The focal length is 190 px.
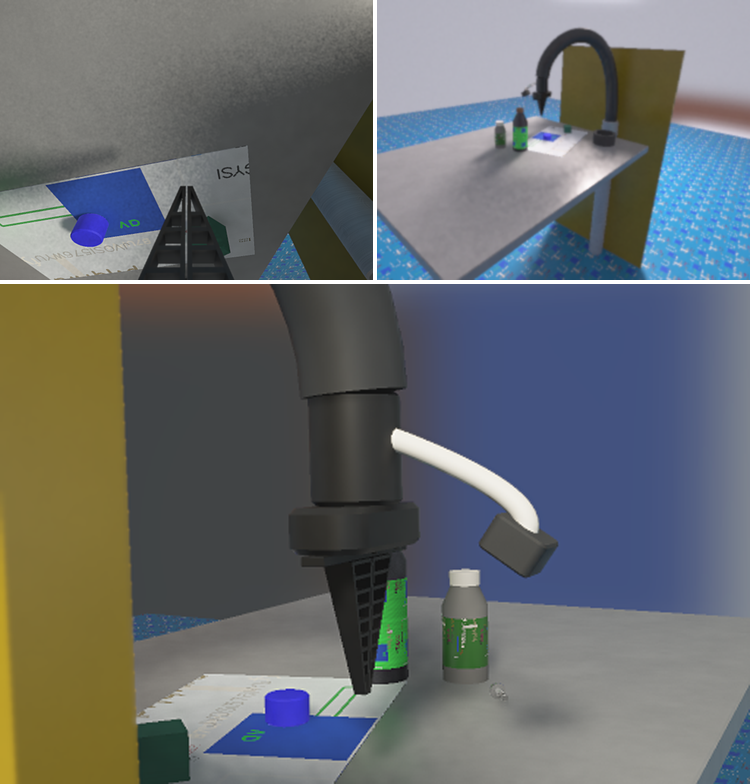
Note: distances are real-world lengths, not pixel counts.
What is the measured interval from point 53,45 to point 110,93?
0.048 meters

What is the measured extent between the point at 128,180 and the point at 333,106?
8.20 inches

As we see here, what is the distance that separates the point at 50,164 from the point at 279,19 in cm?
23.9

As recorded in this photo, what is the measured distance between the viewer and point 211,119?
0.566ft

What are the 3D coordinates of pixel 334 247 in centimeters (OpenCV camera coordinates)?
(37.1, 27.1, 48.2)

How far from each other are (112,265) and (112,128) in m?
0.261

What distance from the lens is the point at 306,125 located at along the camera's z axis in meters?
0.176

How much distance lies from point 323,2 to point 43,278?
520 millimetres

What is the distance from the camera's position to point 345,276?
1.465ft

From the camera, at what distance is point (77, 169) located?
0.667ft

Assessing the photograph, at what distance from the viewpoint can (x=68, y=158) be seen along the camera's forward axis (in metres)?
0.195

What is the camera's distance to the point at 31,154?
19.2 centimetres

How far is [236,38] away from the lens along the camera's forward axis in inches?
5.40

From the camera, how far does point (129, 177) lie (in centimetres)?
20.9

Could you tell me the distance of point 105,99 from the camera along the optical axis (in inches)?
6.34

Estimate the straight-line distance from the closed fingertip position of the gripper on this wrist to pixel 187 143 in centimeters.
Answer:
6.7

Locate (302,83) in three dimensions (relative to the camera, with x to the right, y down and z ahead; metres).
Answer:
(0.094, -0.046, 0.155)

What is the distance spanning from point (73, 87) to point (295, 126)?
0.194 meters

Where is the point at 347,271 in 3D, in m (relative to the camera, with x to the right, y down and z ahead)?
(0.371, 0.304, 0.443)
